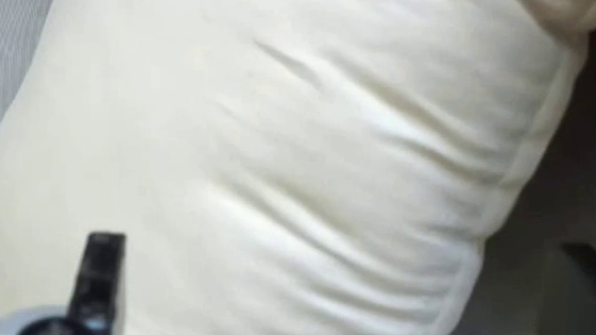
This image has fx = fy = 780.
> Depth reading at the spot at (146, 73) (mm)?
278 mm
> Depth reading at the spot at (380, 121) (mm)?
258 mm
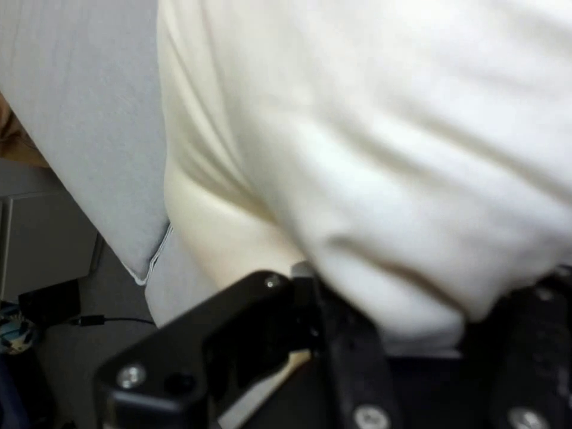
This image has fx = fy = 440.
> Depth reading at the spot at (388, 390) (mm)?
76 mm
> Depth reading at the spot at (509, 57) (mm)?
95 mm
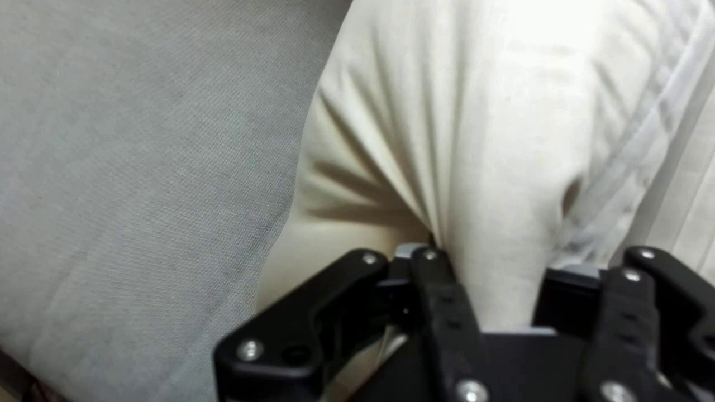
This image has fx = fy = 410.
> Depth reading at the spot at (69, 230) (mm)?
401 mm
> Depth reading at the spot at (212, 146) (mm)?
395 mm
